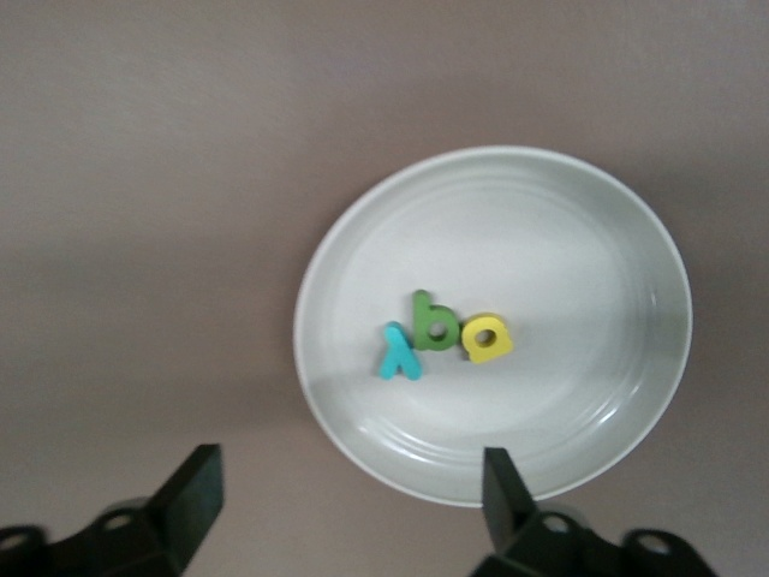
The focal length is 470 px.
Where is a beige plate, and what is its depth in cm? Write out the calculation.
Position in the image: (577, 230)
Opposite edges: (294, 347), (691, 303)
Apparent span = sqrt((691 - 294)**2 + (347 - 303)**2) = 399 px
True span ~ 19.8 cm
Distance = focal length * true span / apparent span = 470 * 19.8 / 399 = 23.3 cm
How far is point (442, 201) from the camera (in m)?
0.231
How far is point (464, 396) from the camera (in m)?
0.270
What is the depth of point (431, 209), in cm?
23.4
